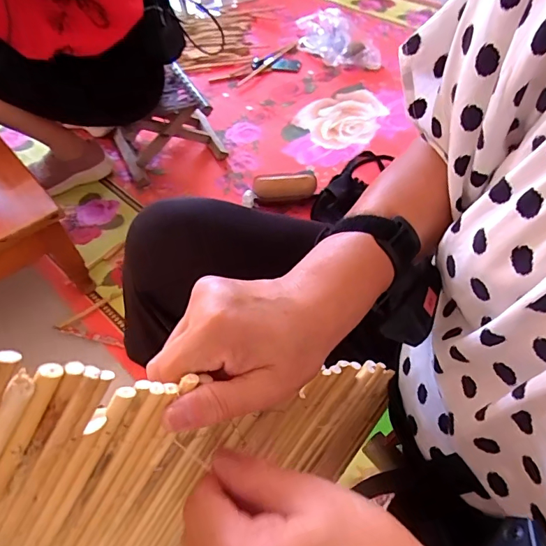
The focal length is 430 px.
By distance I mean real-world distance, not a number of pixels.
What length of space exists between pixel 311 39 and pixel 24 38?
2.987 feet

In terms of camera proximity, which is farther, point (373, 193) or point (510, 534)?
point (373, 193)

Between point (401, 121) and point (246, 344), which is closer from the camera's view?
point (246, 344)

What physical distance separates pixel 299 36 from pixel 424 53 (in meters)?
1.347

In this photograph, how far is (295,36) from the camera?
150.3 centimetres

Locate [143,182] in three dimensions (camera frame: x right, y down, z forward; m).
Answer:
(-0.325, -0.226, 1.090)

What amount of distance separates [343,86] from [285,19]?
46.3 centimetres

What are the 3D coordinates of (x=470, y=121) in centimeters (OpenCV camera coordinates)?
(13.1, -10.0, 28.1)

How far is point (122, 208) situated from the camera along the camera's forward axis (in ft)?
3.457

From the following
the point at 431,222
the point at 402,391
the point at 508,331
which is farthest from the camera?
the point at 402,391

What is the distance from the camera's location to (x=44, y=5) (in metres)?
0.752

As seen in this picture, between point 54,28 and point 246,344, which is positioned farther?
point 54,28

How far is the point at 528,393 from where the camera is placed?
0.766 ft

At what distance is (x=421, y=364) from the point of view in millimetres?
372

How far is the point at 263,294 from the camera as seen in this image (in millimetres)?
242

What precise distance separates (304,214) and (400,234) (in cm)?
73.8

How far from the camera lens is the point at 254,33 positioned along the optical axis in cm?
153.1

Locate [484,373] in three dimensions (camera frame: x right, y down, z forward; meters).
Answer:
(0.144, 0.068, 0.285)

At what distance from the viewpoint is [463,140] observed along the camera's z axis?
0.287 metres

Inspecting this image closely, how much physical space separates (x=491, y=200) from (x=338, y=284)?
104 millimetres

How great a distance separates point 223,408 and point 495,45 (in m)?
0.258

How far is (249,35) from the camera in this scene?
152.2cm

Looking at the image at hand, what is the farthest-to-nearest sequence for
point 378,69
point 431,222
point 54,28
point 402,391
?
point 378,69 > point 54,28 > point 402,391 > point 431,222
